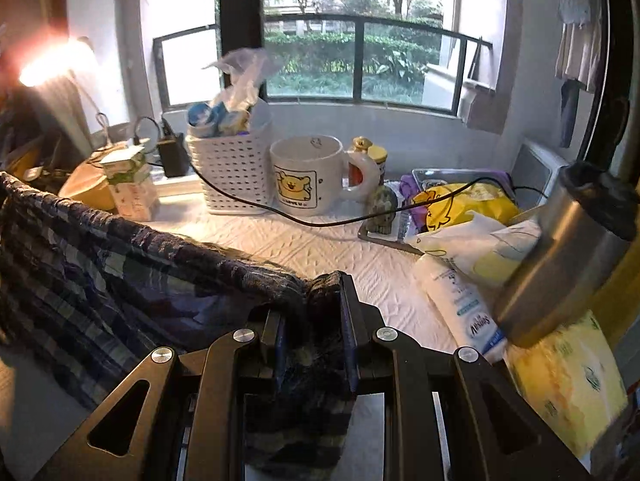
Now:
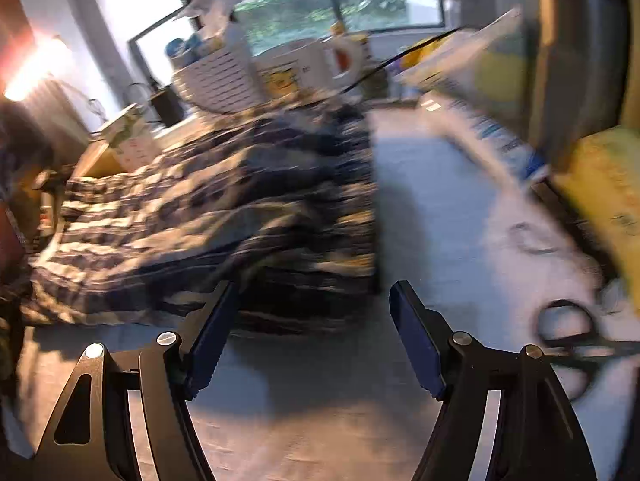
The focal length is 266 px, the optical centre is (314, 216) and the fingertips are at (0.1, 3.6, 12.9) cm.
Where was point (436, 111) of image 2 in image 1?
[427, 275]
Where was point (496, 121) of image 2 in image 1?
[476, 295]
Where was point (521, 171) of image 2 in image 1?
[480, 348]
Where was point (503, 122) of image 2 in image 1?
[483, 292]
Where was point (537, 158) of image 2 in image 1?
[499, 334]
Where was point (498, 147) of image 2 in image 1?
[468, 325]
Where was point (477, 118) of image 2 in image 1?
[460, 293]
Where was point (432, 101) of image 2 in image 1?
[427, 264]
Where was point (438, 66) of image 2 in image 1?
[447, 244]
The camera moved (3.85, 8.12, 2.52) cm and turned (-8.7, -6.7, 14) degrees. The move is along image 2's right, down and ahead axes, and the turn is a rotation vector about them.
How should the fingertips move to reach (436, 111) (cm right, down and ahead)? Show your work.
Same point in image 1: (427, 275)
Lens distortion: too large to triangulate
Estimated depth ≈ 19.8 cm
Right of the camera ≈ 10.5 cm
Down from the camera ≈ -9.0 cm
From the fingertips = (right, down, depth) - fingertips = (10.5, -9.0, 19.8) - (0.1, 3.6, 12.9) = (10.4, -12.6, 6.9) cm
If I closed now, would that point be between the fingertips? no
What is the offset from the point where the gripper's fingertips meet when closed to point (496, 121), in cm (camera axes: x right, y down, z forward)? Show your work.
Same point in image 1: (476, 295)
Lens distortion: too large to triangulate
Estimated depth ≈ 17.6 cm
Right of the camera ≈ 15.4 cm
Down from the camera ≈ -8.0 cm
From the fingertips = (right, down, depth) - fingertips = (15.4, -8.0, 17.6) - (0.1, 3.6, 12.9) = (15.3, -11.6, 4.7) cm
If I closed now, would that point be between the fingertips? no
